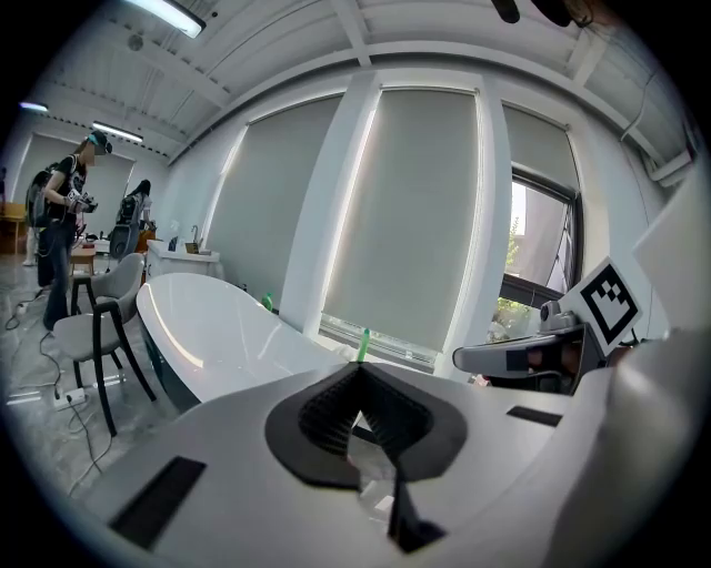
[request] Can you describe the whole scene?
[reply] A wide-angle camera looks past a pale gripper with dark jaws toward a curved, shiny table beside tall covered windows. A light grey chair with dark legs stands on the left, with cables on the floor near it. Further back, people wearing backpacks are standing under ceiling lights.
[request] Kindly provide the distance between pixel (390, 219) and pixel (508, 241). [cm] A rough figure will do. Number only.
[reply] 62
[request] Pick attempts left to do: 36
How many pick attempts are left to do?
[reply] There are 36 pick attempts left to do.
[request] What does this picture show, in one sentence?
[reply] It is a fisheye view over a gripper in a bright room with a glossy white table, tall windows with blinds, and people in the background.
[request] Please estimate how far pixel (227, 215) lies from the point located at (217, 332). [cm] A rough figure will do. Number only.
[reply] 126
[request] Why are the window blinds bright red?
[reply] The blinds aren't red; they are grey.
[request] Depth estimate for the point located at (217, 332), please. [cm] A rough figure will do. Number only.
[reply] 88
